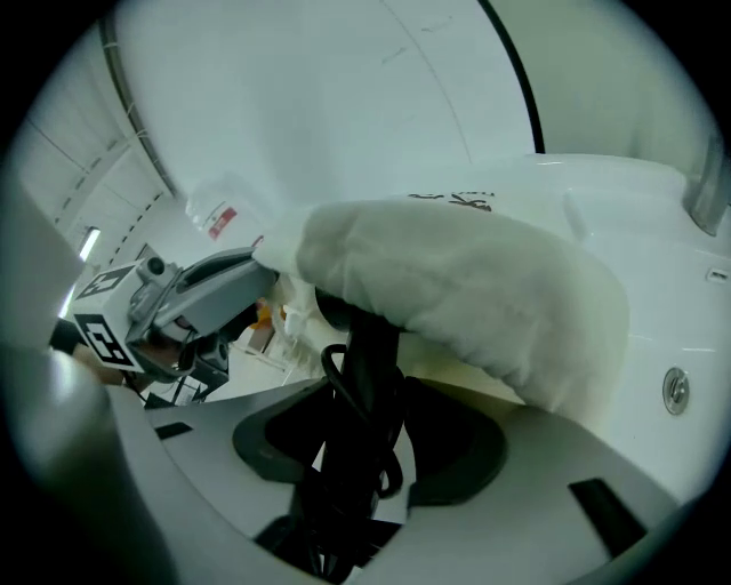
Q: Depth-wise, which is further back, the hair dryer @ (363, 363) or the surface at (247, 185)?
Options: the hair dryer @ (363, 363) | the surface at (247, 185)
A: the surface at (247, 185)
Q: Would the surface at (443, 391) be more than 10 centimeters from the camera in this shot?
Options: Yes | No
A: No
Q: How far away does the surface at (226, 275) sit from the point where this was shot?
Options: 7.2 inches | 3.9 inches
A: 3.9 inches
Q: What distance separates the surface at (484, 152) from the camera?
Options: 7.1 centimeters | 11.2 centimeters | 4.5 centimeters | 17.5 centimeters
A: 17.5 centimeters
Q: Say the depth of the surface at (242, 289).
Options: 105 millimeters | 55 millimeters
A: 105 millimeters
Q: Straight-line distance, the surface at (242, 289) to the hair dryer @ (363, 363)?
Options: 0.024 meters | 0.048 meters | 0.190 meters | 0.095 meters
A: 0.095 meters
